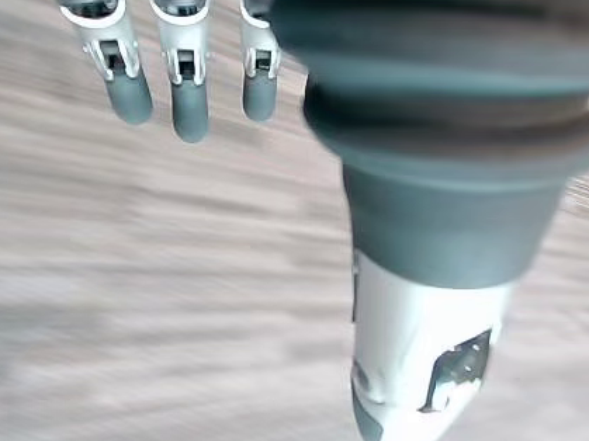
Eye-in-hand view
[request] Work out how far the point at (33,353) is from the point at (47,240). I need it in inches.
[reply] 5.7 in.
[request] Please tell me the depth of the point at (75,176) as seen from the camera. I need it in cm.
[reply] 52.9 cm.
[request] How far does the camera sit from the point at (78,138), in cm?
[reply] 52.5 cm.
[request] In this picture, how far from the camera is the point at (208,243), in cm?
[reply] 65.4 cm.
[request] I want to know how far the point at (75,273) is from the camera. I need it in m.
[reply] 0.540 m.
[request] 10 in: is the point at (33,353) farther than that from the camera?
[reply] Yes.
